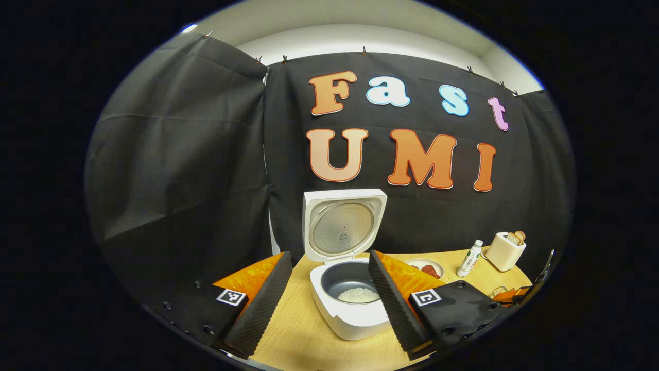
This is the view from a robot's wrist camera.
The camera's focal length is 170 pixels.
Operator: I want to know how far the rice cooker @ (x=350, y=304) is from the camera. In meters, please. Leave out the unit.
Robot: 0.280
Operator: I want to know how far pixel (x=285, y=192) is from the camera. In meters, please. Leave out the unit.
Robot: 0.942
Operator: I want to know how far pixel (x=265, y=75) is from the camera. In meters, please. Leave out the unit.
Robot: 0.810
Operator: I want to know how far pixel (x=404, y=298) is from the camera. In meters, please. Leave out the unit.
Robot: 0.069
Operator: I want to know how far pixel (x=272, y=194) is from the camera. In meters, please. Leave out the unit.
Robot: 0.947
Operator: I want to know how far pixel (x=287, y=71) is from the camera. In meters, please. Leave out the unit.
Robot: 0.797
